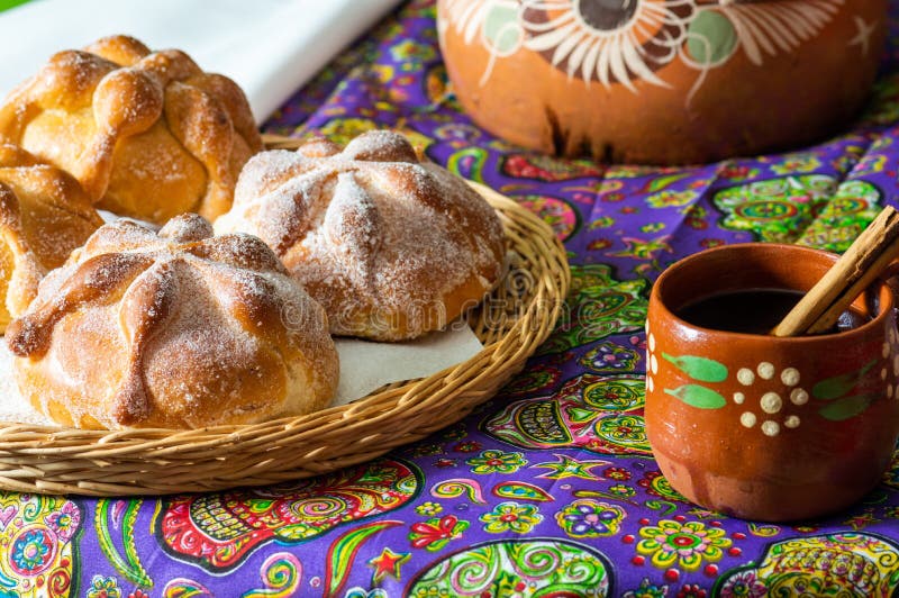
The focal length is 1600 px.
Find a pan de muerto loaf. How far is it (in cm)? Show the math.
Pixel: (173, 332)
Edges: (7, 332), (330, 338)
Apparent size = sqrt((330 - 7)**2 + (338 - 332)**2) = 323 px
True size ~ 12.0 cm
Distance from the camera = focal length * true size / apparent size = 1600 * 12.0 / 323 = 59.4 cm
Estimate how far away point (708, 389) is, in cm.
52.8
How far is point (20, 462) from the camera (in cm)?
58.2
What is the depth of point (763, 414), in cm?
52.4
